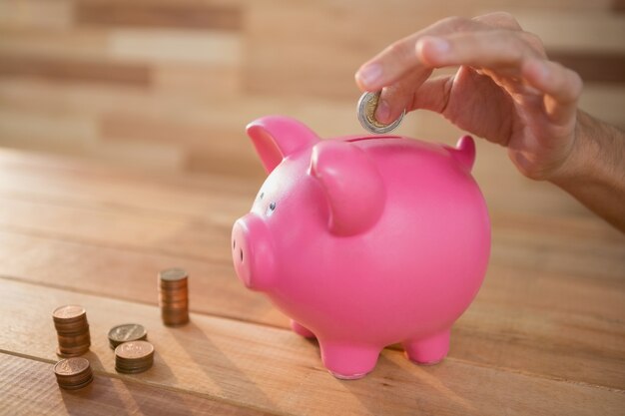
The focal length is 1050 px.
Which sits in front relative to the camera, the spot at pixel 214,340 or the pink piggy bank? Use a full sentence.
In the comparison between the spot at pixel 214,340 and the pink piggy bank, the closer to the camera is the pink piggy bank.
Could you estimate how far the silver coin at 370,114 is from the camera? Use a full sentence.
Seen from the camera, the silver coin at 370,114 lies at a depth of 545 mm.
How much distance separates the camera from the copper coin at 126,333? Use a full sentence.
Measured from the camera, the copper coin at 126,333 is 579 mm away.
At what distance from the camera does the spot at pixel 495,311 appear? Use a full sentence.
The depth at the spot at pixel 495,311 is 640 mm.
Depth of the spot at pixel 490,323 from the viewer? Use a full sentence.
From the viewpoint of this photo, the spot at pixel 490,323 is 623 mm away.
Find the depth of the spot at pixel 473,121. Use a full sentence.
The depth at the spot at pixel 473,121 is 607 mm.
